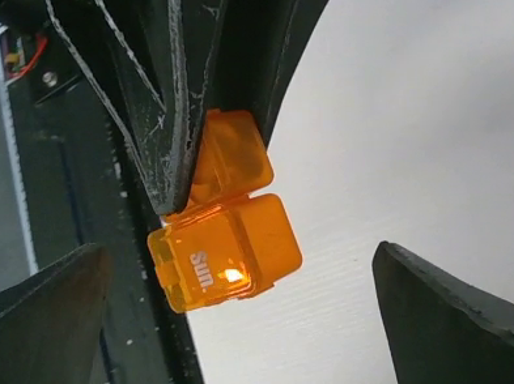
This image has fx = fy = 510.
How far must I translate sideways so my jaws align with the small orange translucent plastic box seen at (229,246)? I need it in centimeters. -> left by 0.3 centimetres
